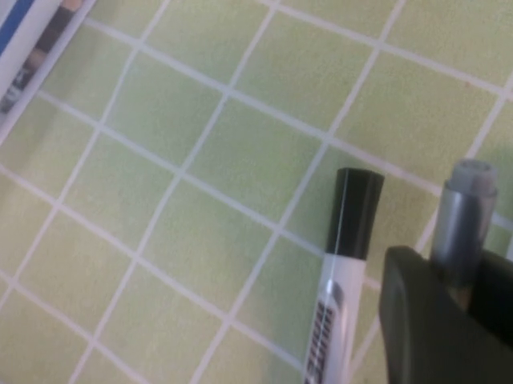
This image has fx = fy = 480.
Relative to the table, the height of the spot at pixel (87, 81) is 0.0cm.
